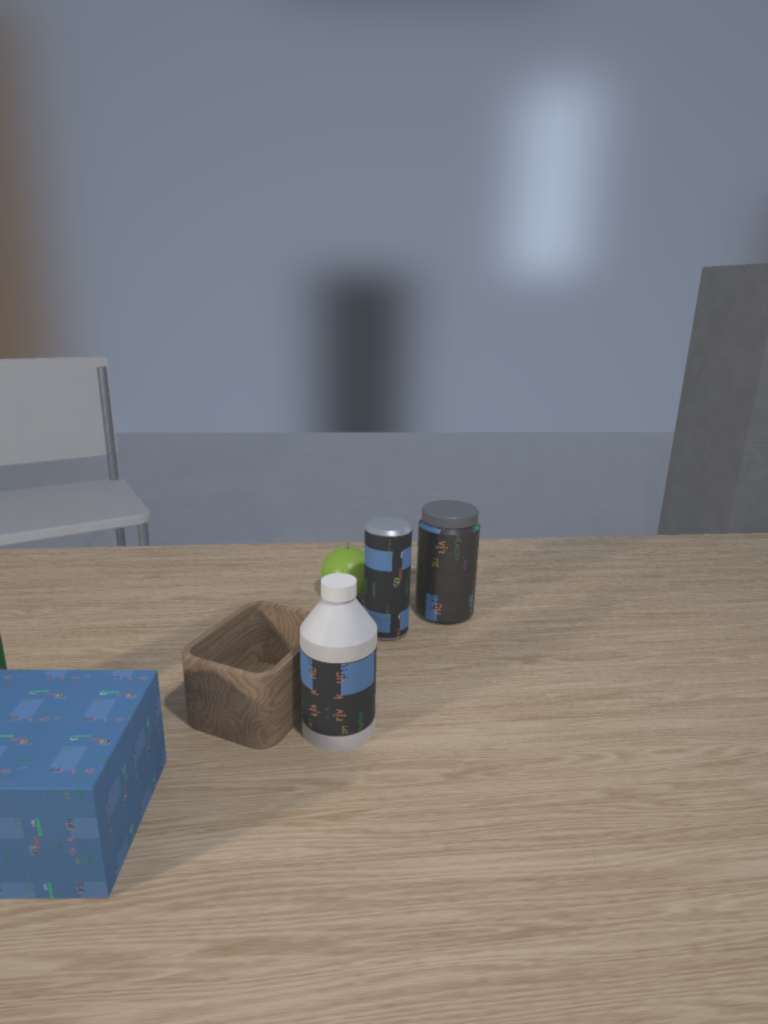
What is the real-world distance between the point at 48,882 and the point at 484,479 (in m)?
3.626

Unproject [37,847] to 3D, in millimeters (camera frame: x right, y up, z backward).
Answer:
(-217, -210, -406)

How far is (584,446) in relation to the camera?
15.926 feet

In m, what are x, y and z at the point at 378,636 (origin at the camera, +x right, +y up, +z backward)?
(-0.006, -0.141, -0.737)

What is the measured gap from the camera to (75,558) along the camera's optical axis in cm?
94.3

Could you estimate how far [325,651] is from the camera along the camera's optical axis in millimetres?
531

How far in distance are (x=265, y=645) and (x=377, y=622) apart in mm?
129

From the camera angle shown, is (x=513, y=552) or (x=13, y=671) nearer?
(x=13, y=671)

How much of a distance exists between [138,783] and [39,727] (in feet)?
0.268

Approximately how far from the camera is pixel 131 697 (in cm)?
48.0

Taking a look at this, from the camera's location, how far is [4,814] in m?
0.397

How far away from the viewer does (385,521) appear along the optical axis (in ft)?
2.384

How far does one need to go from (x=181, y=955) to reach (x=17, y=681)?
23.6 cm

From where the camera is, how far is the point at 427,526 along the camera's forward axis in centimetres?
75.3

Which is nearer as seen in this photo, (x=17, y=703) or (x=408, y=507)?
(x=17, y=703)

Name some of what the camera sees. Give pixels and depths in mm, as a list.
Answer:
- jar (447, 561): 749 mm
- bin (242, 693): 547 mm

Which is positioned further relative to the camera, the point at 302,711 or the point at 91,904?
the point at 302,711

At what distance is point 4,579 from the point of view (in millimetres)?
871
